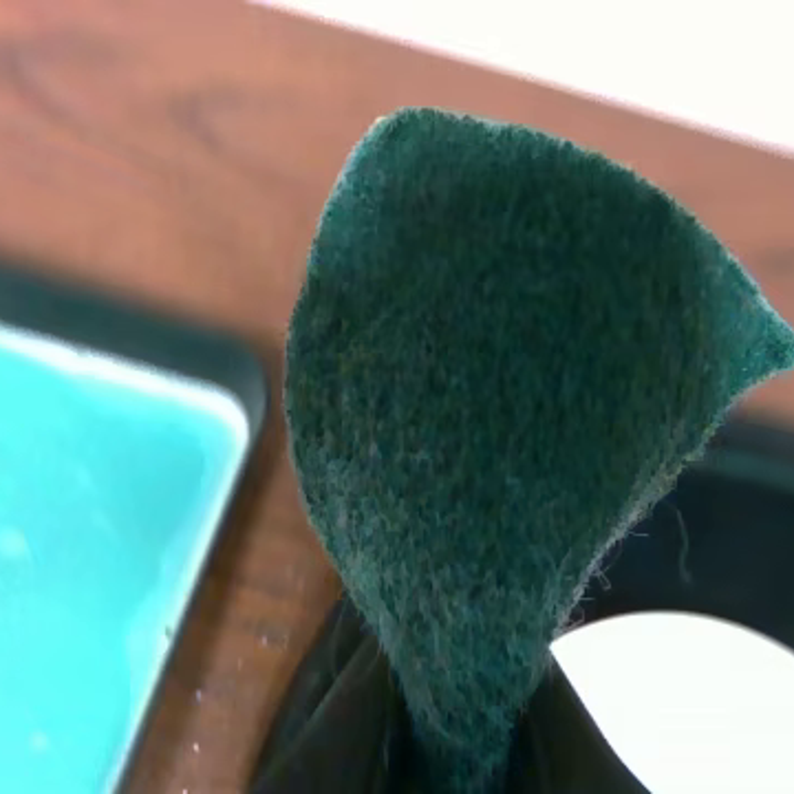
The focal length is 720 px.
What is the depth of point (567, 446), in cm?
7.8
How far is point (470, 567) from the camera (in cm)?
7.4
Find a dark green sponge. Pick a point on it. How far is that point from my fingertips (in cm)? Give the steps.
Where the fingertips would meet: at (447, 652), depth ≈ 9.5 cm
Dark green sponge: at (539, 331), depth ≈ 8.0 cm
Ahead = object depth - fingertip depth = 8.0 - 9.5 = -1.5 cm
Right of the fingertips ≈ 1.0 cm
Down from the fingertips ≈ -4.1 cm
Straight-line distance = √(ahead² + right² + down²) = √((-1.5)² + 1.0² + (-4.1)²) = 4.5 cm
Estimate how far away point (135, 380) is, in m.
0.26
